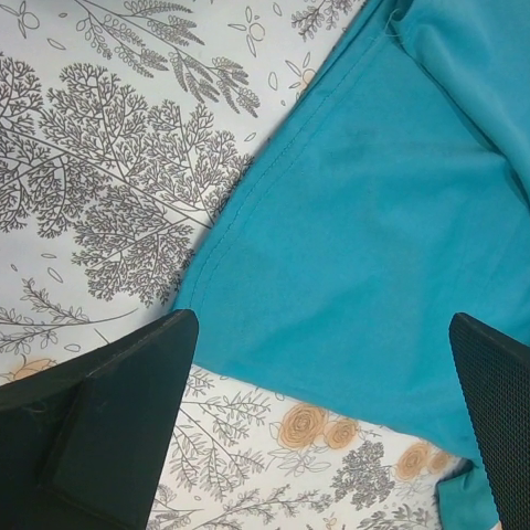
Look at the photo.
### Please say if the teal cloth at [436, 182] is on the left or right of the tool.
For the teal cloth at [436, 182], it's right.

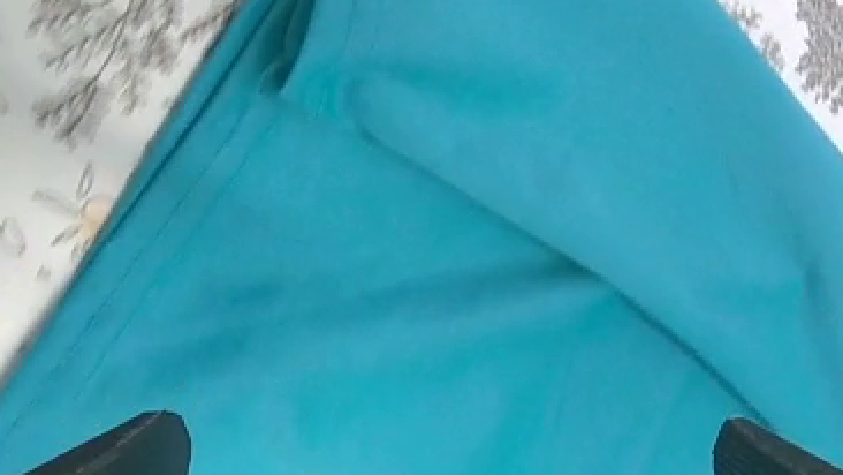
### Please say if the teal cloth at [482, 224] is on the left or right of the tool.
For the teal cloth at [482, 224], it's right.

